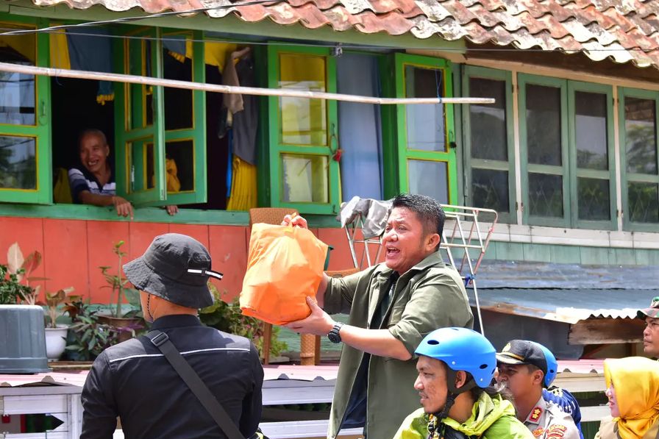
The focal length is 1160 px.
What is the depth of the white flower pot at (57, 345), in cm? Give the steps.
Edge pixels: (56, 326), (56, 360)
True size ≈ 22.4 cm
Apparent size = 360 − 326 = 34 px
Depth = focal length × true size ÷ apparent size = 1160 × 22.4 ÷ 34 = 764.2 cm
